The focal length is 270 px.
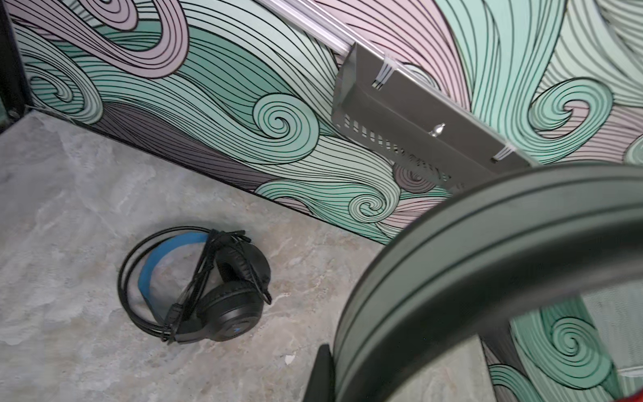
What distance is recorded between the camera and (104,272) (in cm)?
44.9

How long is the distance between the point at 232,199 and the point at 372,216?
0.354 metres

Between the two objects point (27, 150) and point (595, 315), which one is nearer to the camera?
point (27, 150)

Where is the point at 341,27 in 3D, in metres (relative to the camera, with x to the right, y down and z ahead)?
(0.031, -0.236, 0.397)

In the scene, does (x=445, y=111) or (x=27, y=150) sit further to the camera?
(x=27, y=150)

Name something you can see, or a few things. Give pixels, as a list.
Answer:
- grey headband [501, 225]
- black headphones [206, 284]

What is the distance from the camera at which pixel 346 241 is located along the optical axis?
71.1cm

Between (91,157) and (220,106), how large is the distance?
0.253 m

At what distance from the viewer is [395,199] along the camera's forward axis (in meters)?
0.679

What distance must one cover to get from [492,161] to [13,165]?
0.835m

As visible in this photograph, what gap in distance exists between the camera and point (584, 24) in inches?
14.73

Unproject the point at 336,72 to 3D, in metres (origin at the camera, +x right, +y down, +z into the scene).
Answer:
(0.027, -0.207, 0.471)

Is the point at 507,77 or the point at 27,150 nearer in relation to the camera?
the point at 507,77

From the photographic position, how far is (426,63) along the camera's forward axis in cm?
44.0

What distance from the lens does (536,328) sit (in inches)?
27.25

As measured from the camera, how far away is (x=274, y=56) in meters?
0.462

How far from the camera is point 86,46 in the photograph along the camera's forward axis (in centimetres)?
47.8

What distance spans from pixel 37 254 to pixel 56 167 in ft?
0.499
